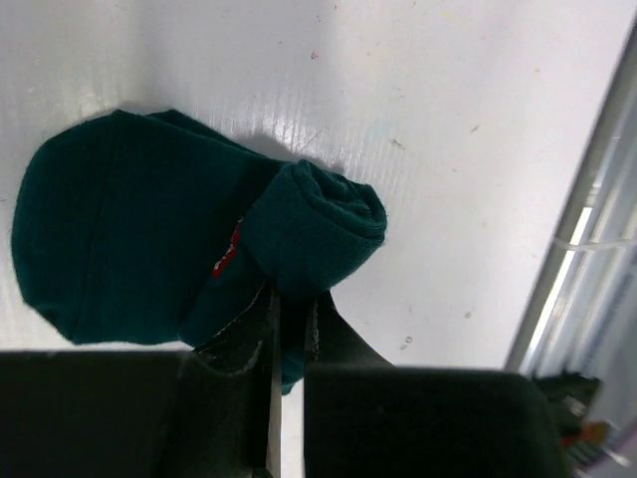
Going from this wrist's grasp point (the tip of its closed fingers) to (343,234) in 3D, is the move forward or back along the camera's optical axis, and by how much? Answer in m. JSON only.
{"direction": "back", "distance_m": 0.032}

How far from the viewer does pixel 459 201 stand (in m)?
0.187

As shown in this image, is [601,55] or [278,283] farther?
[601,55]

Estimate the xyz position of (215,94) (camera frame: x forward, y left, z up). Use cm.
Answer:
(13.1, 3.4, 5.0)

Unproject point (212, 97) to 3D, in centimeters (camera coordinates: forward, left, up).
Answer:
(13.1, 3.5, 4.9)

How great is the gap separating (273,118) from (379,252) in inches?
3.08

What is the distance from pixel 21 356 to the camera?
0.034m

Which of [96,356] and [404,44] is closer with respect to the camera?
[96,356]

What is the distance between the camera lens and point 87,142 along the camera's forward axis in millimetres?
115

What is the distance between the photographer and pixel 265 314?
4.12 inches

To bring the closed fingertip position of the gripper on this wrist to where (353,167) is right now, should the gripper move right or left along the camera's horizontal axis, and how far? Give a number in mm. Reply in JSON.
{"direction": "right", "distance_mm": 21}

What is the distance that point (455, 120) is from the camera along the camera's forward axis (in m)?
0.169

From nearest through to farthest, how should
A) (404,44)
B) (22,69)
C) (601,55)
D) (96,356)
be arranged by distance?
(96,356), (22,69), (404,44), (601,55)

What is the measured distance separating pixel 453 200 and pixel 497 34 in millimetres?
72

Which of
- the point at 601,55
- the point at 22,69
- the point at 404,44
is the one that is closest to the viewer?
the point at 22,69

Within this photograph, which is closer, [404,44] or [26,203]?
[26,203]

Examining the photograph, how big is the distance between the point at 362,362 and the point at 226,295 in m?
0.075

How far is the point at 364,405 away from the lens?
3.2 centimetres

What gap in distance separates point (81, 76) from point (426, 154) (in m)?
0.131

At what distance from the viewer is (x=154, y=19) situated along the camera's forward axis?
0.117 metres

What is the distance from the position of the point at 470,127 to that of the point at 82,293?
0.166 meters

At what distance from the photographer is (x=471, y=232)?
7.75 inches

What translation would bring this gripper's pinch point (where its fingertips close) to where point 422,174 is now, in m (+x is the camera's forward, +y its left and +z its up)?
(0.024, -0.053, 0.047)

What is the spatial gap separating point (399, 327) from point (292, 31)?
0.147m

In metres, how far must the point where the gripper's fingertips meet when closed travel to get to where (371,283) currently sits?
0.050

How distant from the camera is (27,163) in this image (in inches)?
4.72

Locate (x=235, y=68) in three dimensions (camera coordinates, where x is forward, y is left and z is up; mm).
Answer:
(130, 27, 58)
